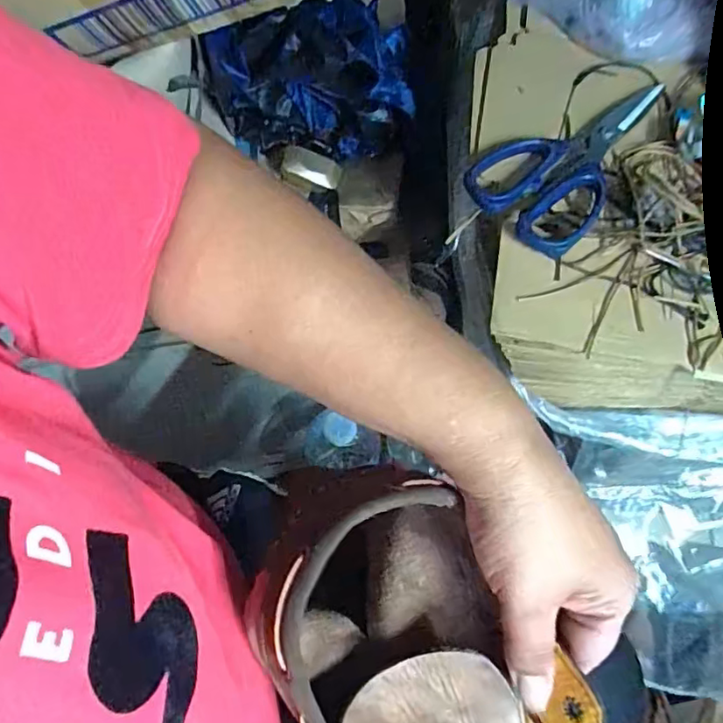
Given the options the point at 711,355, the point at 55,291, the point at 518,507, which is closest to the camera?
the point at 55,291

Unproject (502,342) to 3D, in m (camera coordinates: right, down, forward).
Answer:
(0.087, -0.012, 0.352)

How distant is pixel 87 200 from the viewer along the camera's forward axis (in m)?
0.201

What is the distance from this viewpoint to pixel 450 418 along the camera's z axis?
0.238 metres

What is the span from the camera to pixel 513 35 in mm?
432

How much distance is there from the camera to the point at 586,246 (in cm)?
36.5

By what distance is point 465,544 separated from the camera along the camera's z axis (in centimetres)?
28.4

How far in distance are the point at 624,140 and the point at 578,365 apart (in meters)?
0.166

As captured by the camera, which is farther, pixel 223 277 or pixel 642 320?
pixel 642 320

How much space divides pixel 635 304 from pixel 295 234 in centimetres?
22.1

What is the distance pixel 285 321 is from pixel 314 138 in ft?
1.055

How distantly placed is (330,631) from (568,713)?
0.365 feet

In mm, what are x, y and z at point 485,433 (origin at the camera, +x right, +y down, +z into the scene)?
(51, 30, 237)

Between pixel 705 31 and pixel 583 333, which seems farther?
pixel 705 31

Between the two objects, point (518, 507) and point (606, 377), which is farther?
point (606, 377)

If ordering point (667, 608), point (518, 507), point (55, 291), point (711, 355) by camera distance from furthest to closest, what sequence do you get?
point (667, 608) > point (711, 355) > point (518, 507) > point (55, 291)

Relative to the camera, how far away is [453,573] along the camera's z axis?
28.5 centimetres

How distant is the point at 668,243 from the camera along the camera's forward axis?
360mm

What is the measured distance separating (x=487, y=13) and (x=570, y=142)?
0.150m

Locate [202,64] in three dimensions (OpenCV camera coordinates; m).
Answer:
(-0.125, -0.234, 0.452)

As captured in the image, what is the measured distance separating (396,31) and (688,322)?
0.394 m

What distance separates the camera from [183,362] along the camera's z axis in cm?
58.9

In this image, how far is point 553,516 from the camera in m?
0.234
